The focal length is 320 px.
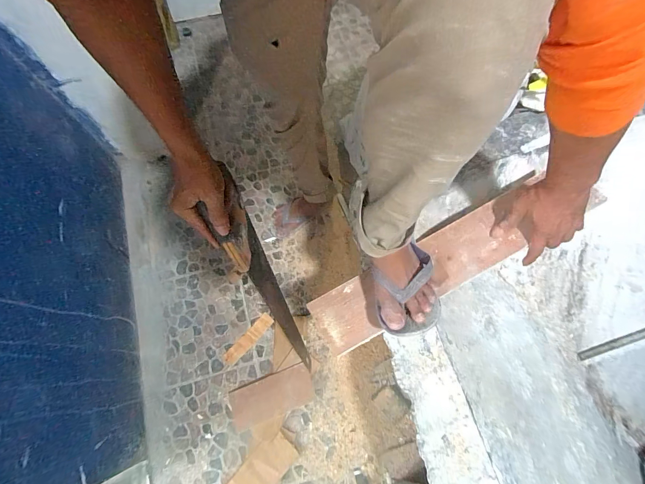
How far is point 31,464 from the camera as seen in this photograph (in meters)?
0.530

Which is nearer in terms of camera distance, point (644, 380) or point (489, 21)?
point (489, 21)

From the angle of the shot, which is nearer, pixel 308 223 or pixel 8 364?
pixel 8 364

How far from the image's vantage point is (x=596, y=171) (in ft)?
1.409

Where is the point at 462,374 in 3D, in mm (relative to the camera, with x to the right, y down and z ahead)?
(231, 218, 528)

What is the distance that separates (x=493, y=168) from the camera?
25.76 inches

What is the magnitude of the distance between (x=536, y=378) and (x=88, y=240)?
1140 millimetres

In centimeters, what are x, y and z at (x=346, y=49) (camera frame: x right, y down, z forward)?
(10.6, -83.3, 138.4)

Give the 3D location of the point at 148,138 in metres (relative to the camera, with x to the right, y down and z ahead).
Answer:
(-0.579, -0.346, 1.069)

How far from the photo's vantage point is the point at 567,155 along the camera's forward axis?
42.6 cm

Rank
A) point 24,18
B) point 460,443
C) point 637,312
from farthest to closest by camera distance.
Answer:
point 637,312 → point 24,18 → point 460,443

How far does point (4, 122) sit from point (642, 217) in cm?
148.8

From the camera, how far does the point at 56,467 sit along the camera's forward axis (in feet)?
1.877

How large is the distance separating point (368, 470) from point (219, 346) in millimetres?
530

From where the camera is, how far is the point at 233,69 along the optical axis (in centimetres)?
133.4

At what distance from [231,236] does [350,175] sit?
0.734 meters

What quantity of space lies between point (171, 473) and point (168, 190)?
867 mm

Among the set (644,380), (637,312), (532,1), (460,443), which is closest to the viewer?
(532,1)

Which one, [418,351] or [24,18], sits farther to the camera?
[24,18]

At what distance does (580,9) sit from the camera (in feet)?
0.661

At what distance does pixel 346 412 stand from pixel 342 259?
448 millimetres

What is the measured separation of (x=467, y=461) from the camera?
0.479 meters

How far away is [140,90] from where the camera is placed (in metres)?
0.398
